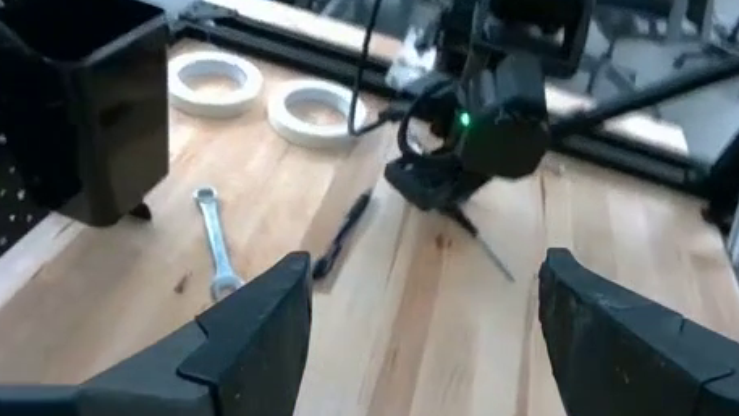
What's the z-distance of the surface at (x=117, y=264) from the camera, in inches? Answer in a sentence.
Relative to the camera, the surface at (x=117, y=264) sits at a depth of 17.0 in.

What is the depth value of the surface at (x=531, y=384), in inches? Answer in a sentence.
The distance between the lens and the surface at (x=531, y=384) is 16.7 in.

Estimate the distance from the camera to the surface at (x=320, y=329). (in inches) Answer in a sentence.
In this image, the depth of the surface at (x=320, y=329) is roughly 16.7 in.

